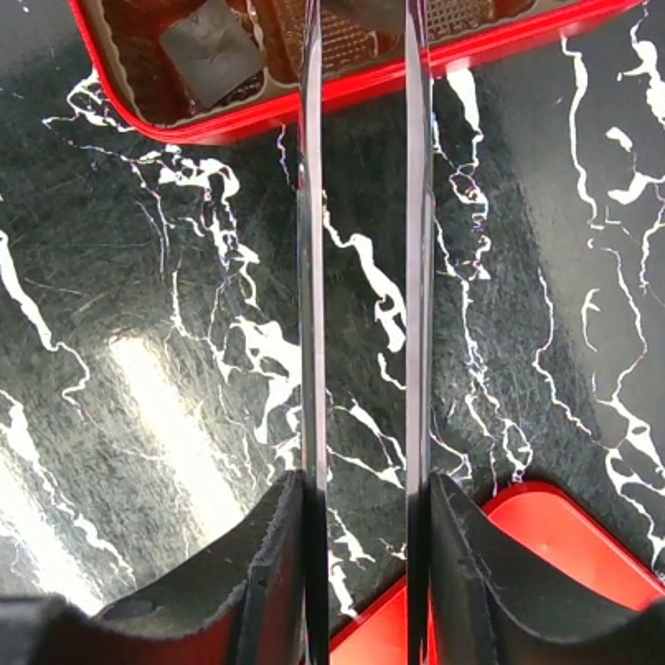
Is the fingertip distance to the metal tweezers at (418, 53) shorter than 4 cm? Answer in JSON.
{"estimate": false}
